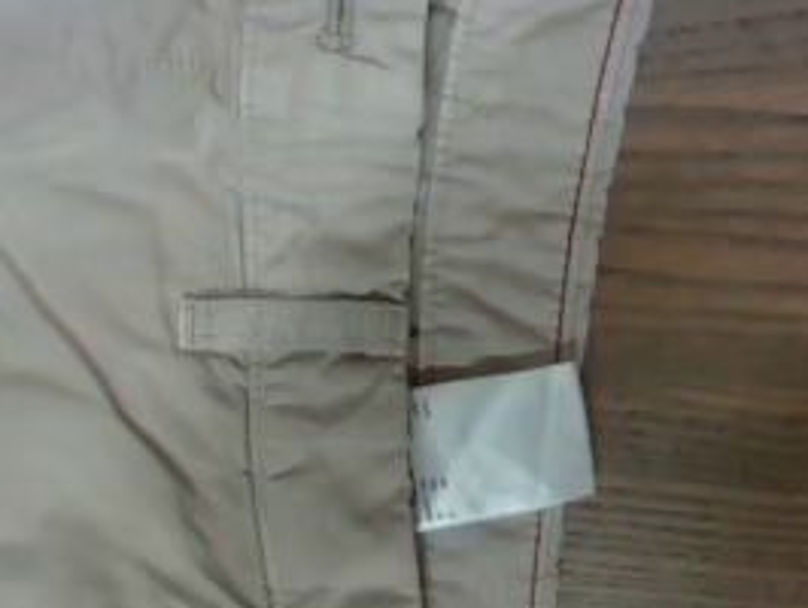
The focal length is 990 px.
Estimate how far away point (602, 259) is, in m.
0.228
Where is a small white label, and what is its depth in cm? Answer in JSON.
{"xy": [499, 427], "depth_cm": 24.3}
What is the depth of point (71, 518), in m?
0.279
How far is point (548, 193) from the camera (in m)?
0.226
